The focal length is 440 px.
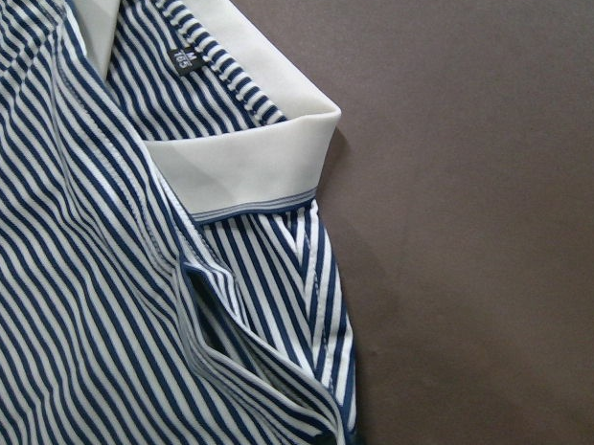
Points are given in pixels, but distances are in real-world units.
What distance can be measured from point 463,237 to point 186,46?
0.518 ft

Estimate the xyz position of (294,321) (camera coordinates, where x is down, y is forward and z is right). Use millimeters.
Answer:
(41, 184, -1)

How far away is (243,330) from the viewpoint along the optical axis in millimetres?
177

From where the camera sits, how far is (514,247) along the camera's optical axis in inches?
7.12

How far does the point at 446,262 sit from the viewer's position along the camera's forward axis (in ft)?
0.60

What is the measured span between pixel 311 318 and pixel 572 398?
4.09 inches

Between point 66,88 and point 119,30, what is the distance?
0.04 metres

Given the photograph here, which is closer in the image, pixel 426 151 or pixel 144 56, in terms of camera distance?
pixel 426 151

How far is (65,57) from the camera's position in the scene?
21.3 centimetres

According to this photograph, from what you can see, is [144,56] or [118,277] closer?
[118,277]

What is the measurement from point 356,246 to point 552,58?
120 millimetres

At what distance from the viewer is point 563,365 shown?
17.0cm

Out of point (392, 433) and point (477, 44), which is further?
point (477, 44)

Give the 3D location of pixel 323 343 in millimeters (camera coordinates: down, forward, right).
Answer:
(49, 181, 11)

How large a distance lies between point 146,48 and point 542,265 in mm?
210

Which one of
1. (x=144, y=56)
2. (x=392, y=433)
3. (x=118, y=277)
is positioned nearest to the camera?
(x=392, y=433)

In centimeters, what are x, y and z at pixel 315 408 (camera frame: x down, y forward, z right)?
(7.2, 17.2, 0.7)

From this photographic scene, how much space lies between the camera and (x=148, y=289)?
192mm

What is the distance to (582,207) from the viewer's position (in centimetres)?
18.0

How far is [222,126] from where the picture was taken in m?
0.21

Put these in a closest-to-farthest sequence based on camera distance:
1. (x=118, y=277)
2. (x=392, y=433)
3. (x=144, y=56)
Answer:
(x=392, y=433)
(x=118, y=277)
(x=144, y=56)

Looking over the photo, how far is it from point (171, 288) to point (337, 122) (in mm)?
103

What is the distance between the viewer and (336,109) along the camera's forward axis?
0.20 m
